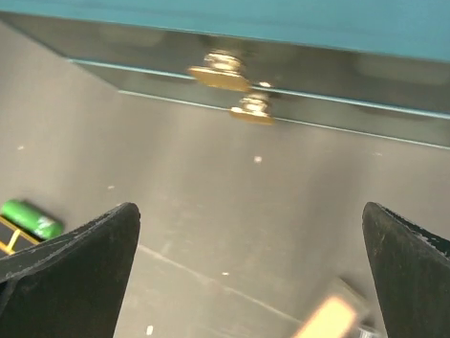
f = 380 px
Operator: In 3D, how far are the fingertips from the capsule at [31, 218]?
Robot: 12.8 inches
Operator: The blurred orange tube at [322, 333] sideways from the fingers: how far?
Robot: 2.0 inches to the right
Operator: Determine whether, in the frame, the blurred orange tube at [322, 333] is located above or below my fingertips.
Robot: below
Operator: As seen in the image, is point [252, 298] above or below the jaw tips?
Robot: below
